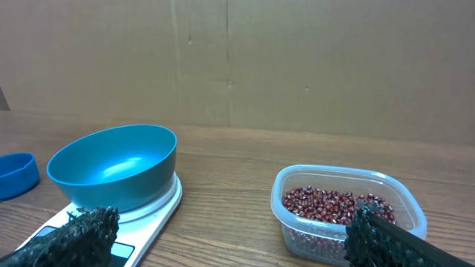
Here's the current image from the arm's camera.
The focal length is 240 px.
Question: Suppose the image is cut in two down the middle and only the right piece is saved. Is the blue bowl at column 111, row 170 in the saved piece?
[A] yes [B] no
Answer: B

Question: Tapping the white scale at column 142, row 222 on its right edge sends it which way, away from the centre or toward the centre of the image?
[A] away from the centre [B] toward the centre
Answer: A

